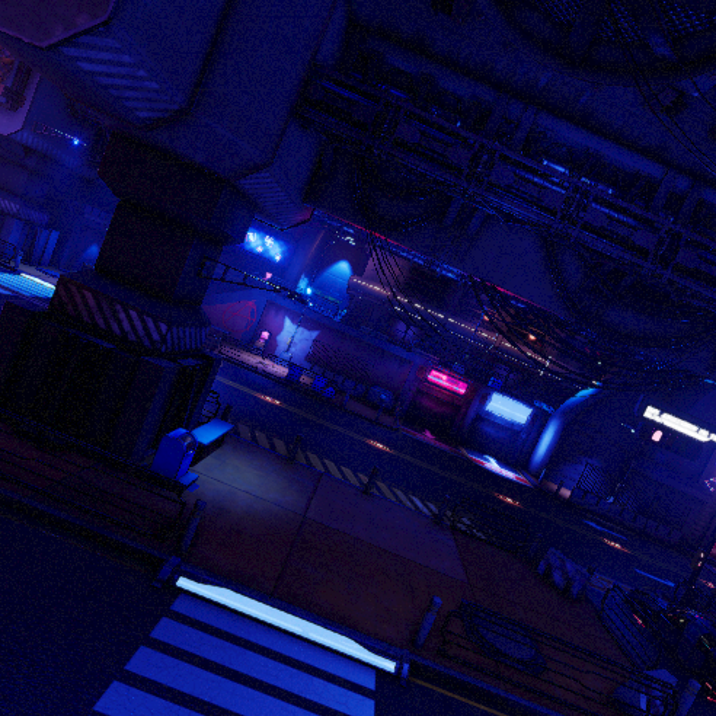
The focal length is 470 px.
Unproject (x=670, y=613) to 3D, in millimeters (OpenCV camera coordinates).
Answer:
(9499, 7772, 13396)

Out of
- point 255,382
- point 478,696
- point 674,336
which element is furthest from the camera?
point 255,382

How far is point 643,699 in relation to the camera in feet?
30.8

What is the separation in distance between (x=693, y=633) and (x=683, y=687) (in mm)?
1425

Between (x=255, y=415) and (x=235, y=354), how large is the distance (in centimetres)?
1021

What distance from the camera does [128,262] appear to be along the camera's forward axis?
488 inches

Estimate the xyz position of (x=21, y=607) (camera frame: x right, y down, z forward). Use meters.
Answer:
(-4.87, 3.64, 6.98)

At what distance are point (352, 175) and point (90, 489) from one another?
10.8 metres

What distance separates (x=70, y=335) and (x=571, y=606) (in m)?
15.9

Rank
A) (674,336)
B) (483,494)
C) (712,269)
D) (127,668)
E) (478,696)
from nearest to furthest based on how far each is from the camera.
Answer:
(127,668) < (478,696) < (712,269) < (674,336) < (483,494)

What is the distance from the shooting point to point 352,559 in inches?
454

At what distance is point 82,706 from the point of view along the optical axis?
5907mm

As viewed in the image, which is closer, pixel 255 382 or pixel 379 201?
pixel 379 201

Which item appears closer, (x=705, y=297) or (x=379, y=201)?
(x=705, y=297)

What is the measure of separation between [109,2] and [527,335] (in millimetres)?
38872

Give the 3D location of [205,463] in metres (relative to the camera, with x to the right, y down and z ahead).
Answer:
(-4.35, 3.06, 13.65)

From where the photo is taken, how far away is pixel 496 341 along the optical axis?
131ft

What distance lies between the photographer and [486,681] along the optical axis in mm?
8904

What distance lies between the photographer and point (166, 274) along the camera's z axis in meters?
12.4

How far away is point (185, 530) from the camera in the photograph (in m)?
9.21

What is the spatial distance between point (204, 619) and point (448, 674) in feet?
15.5

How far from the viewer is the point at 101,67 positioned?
805cm

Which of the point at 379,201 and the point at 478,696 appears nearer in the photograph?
the point at 478,696
